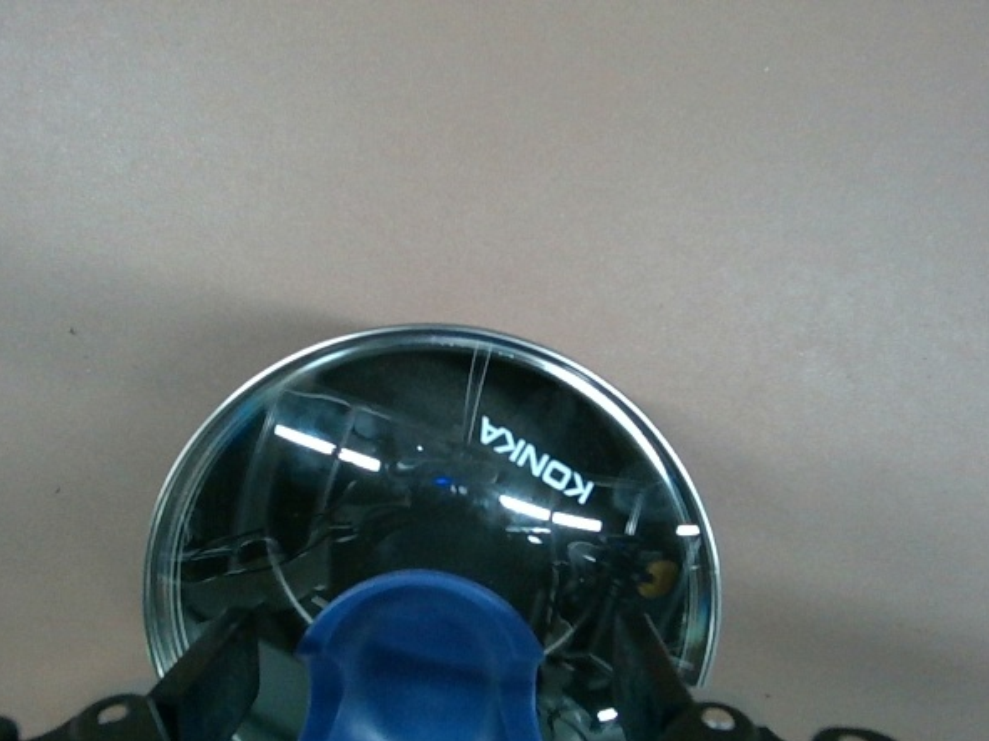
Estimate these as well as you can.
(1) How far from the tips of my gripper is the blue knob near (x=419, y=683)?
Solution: 0.015 meters.
